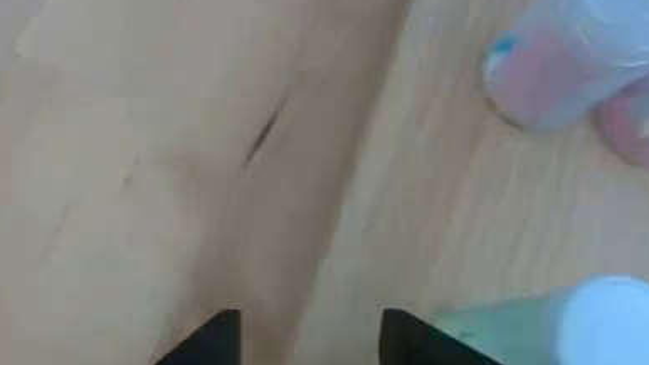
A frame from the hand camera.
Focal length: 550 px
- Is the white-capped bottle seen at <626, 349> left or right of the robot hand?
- It's right for the white-capped bottle seen at <626, 349>.
